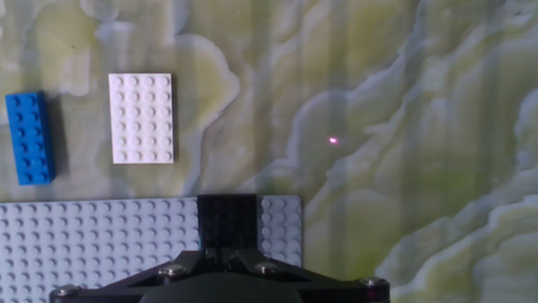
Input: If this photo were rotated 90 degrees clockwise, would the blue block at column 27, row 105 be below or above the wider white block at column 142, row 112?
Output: above
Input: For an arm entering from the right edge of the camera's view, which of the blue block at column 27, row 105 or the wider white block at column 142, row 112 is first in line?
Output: the wider white block
